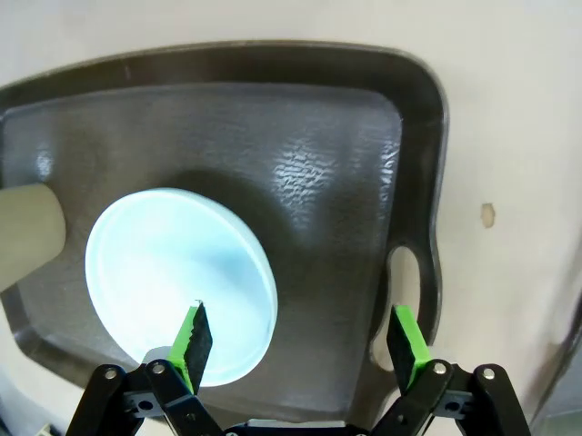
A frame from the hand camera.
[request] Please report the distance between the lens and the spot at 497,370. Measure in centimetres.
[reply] 8.8 centimetres.
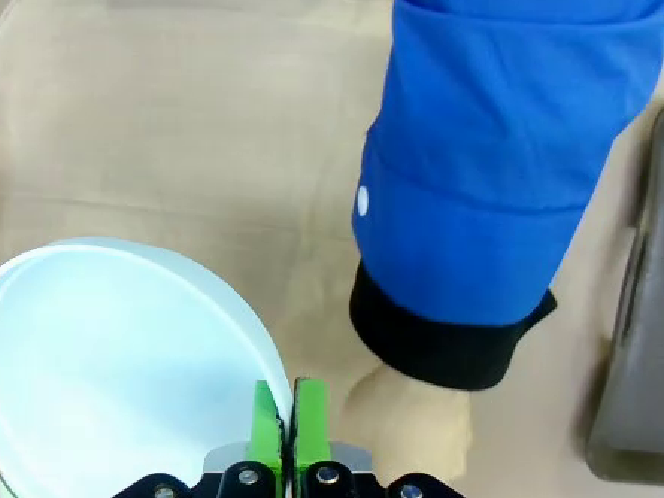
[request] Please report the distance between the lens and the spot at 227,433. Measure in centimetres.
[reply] 16.0 centimetres.
